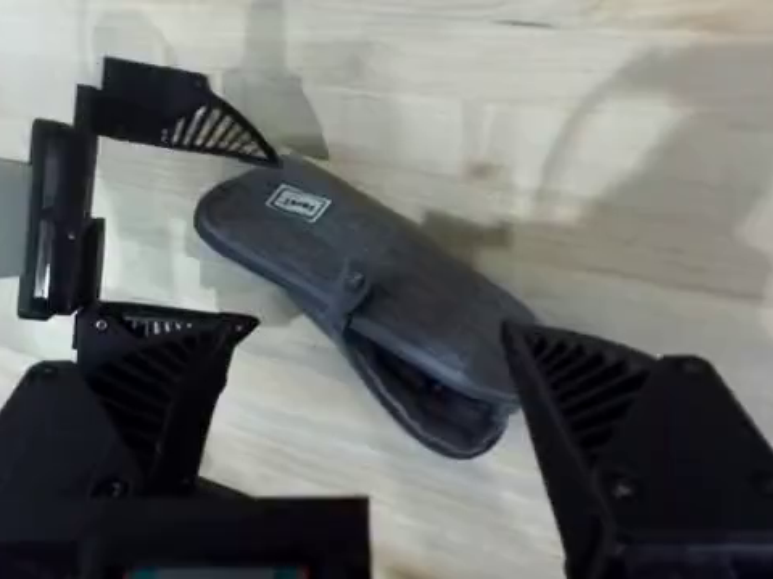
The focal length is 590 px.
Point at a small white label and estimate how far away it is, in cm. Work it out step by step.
Position in the image: (295, 201)
Opposite edges: (272, 193), (323, 212)
Apparent span = √((323 − 272)² + (212 − 193)²) = 54 px
Real span ≈ 3.5 cm
Distance = focal length × real span / apparent span = 590 × 3.5 / 54 = 38.2 cm
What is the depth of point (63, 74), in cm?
46.8
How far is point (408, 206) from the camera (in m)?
0.38
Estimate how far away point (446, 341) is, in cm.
30.5
